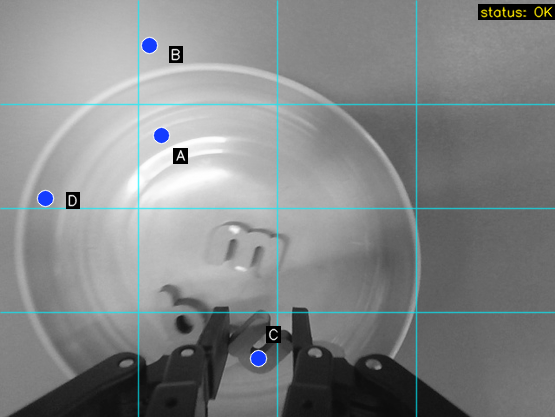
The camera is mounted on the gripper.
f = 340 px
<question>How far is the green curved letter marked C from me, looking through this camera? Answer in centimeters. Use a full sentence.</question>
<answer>The depth of the green curved letter marked C is 15.3 cm.</answer>
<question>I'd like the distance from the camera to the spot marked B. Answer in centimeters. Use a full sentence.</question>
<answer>The z-distance from the camera to the spot marked B is 16.9 cm.</answer>
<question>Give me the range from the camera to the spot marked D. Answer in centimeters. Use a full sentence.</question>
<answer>The distance between the camera and the spot marked D comes out to 16.6 cm.</answer>
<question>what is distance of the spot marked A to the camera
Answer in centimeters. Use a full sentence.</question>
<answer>From the look of it, the spot marked A is 17.1 cm from the camera.</answer>
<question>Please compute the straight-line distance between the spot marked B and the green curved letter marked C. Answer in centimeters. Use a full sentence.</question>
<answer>Between the spot marked B and the green curved letter marked C, the distance is 16.2 cm.</answer>
